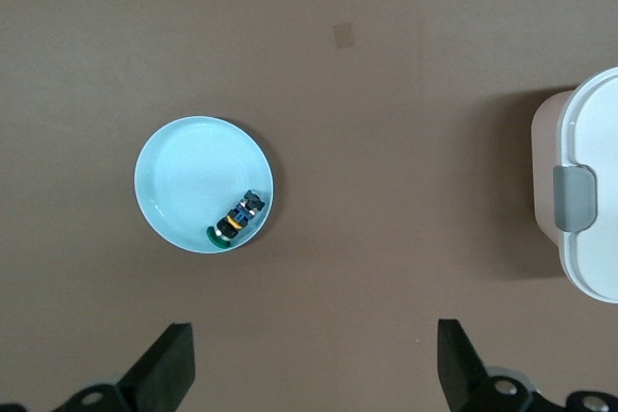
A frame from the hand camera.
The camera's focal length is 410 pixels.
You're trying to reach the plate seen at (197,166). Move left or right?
Relative to the gripper, the plate seen at (197,166) is on the left.

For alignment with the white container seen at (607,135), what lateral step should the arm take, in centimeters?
The lateral shift required before the jaws line up with the white container seen at (607,135) is 25.6 centimeters right.

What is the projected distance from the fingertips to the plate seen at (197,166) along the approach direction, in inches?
Along the gripper's pointing direction, the plate seen at (197,166) lies ahead of the fingertips by 15.4 inches.

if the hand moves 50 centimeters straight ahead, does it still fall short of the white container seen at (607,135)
No.

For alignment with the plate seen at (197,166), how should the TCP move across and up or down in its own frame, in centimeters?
To line the gripper up with the plate seen at (197,166) in its own frame, it should move 18.6 centimeters left and 3.5 centimeters up.

